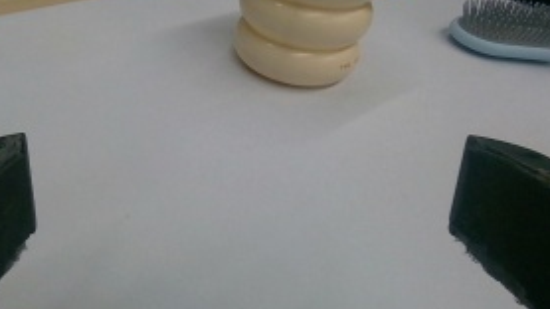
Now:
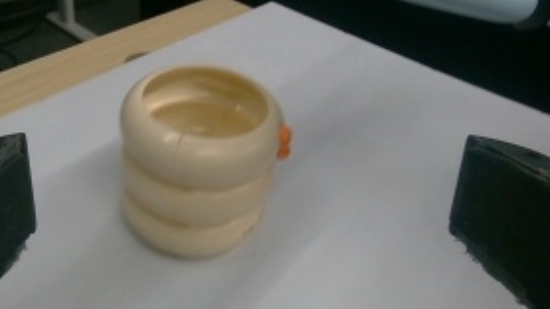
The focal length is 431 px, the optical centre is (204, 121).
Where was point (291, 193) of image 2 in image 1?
[381, 65]
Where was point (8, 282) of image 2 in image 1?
[142, 82]
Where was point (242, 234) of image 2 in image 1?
[338, 72]
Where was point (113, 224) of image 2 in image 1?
[224, 63]
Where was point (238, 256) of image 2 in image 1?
[332, 95]
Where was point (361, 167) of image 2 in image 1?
[448, 58]
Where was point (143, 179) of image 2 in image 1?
[262, 3]
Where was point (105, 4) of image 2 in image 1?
out of view
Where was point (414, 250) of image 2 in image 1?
[498, 115]
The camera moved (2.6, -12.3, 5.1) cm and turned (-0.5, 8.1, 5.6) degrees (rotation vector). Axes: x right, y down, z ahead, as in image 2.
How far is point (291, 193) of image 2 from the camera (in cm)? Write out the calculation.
Same point in image 1: (381, 65)
Lens distortion: small
Corrected for the turn = (381, 65) rotated by (0.5, -8.1, -5.6) degrees = (307, 50)
Parallax in y = 50 - 193 = -143 px
Pixels from centre = 50 - 121 = -71 px
Depth = (focal length × move down - pixels from centre × move ahead) / parallax = (431 × (-12.3) - (-71) × 5.1) / (-143) = (-5301.3 - (-362.1)) / (-143) = -4939.2 / (-143) = 34.5 cm
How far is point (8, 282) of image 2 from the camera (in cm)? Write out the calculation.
Same point in image 1: (142, 82)
Lens distortion: small
Corrected for the turn = (142, 82) rotated by (0.5, -8.1, -5.6) degrees = (74, 86)
Parallax in y = 86 - 282 = -196 px
Pixels from centre = 86 - 121 = -35 px
Depth = (focal length × move down - pixels from centre × move ahead) / parallax = (431 × (-12.3) - (-35) × 5.1) / (-196) = (-5301.3 - (-178.5)) / (-196) = -5122.8 / (-196) = 26.1 cm
